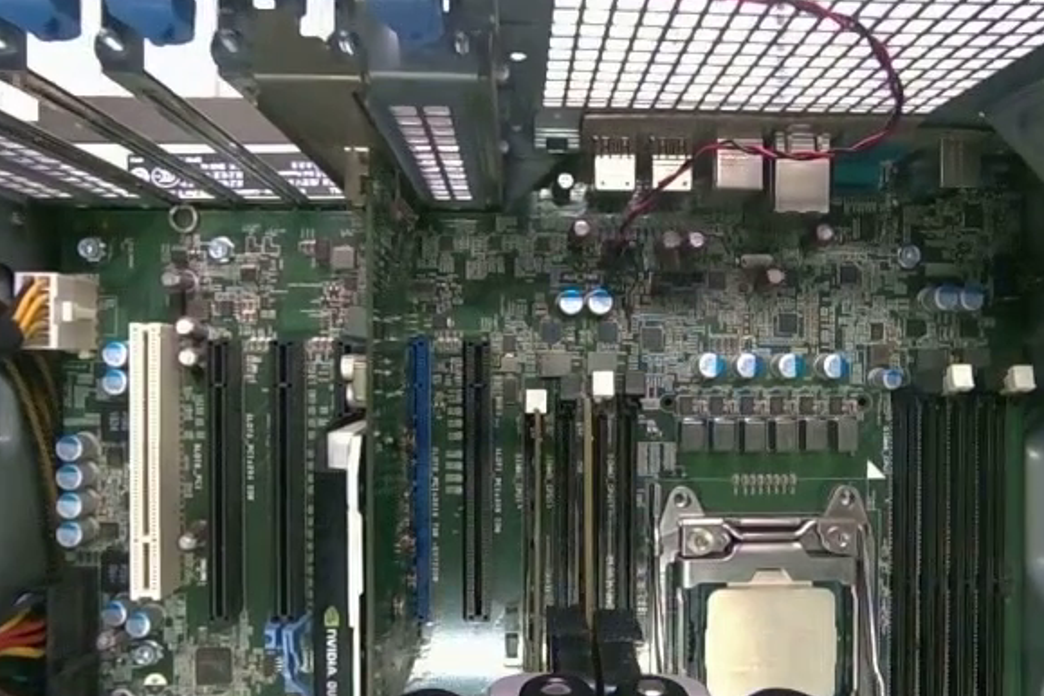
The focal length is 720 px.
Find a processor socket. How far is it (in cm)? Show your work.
Location: (765, 633)
Opposite edges: (658, 605), (877, 602)
Size in pixels = √((877 - 658)² + (605 - 602)²) = 219 px
Real size ≈ 7.3 cm
Depth = focal length · real size / size in pixels = 720 · 7.3 / 219 = 24.0 cm
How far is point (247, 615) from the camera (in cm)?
23.3
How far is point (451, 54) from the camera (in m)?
0.126
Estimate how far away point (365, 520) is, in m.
0.167
